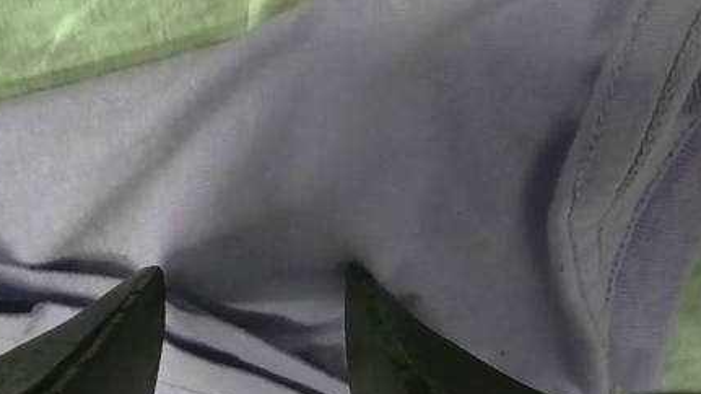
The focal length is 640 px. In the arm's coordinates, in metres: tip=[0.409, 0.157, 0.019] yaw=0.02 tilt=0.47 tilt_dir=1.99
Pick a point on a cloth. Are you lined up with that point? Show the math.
Cloth: at (524, 132)
Spot straight below the gripper: (253, 280)
Gap right in the picture ≈ 0.055 m
Gap up in the picture ≈ 0.039 m
Picture right, in the arm's axes = (cos(yaw), sin(yaw)) = (cos(0.02), sin(0.02)) = (1.000, 0.020)
Picture up, in the arm's axes = (-sin(yaw), cos(yaw)) = (-0.020, 1.000)
Move = gap right · picture right + gap up · picture up = 0.055 · (1.000, 0.020) + 0.039 · (-0.020, 1.000) = (0.054, 0.040) m
New position = tip + move = (0.409, 0.157) + (0.054, 0.040) = (0.463, 0.197) m
Length of the move = √(0.054² + 0.040²) = 0.067 m
Lined up (within 0.02 m)? 0.067 ≥ 0.02, so no
